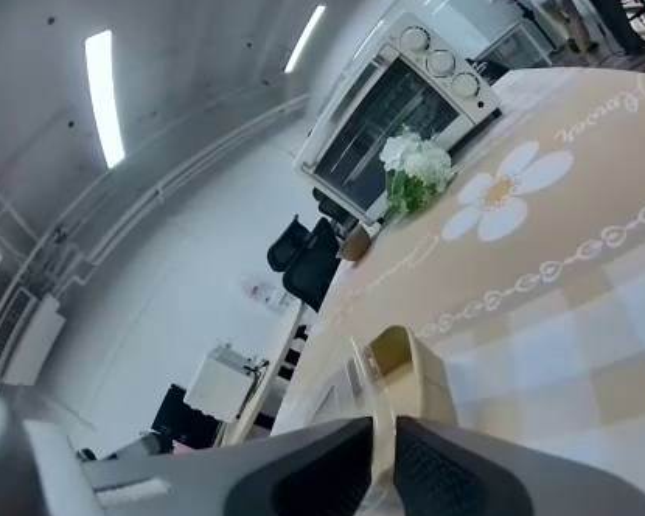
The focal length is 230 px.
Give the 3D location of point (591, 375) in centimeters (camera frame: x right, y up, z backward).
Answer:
(12.8, -5.2, -5.6)

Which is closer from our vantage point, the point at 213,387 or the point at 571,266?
the point at 571,266

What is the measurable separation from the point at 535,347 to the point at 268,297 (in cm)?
325.8

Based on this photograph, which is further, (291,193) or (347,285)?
(291,193)

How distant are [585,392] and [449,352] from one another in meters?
0.11

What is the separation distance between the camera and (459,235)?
0.25 m

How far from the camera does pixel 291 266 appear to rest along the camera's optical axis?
1189mm

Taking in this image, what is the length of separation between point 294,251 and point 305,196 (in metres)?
3.12

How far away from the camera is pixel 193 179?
11.892 feet

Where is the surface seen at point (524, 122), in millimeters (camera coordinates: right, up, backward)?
(294, 234, -266)

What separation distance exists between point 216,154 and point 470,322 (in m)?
4.08

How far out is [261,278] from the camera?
3.32 metres

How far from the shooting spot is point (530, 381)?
8.6 cm

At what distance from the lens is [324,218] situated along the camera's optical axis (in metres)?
1.41

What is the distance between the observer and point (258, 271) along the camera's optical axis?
3.35m

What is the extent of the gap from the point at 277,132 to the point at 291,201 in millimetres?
1684

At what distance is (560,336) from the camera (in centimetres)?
8.4

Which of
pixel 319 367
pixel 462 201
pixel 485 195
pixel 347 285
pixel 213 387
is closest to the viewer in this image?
pixel 485 195

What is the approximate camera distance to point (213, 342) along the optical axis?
276.2 cm

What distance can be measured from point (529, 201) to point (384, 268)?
267 millimetres

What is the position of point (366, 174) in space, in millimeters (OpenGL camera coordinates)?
(96, 199, -550)

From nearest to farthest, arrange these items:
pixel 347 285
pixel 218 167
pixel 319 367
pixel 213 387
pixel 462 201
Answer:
1. pixel 462 201
2. pixel 319 367
3. pixel 347 285
4. pixel 213 387
5. pixel 218 167

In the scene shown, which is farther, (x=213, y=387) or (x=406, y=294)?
(x=213, y=387)
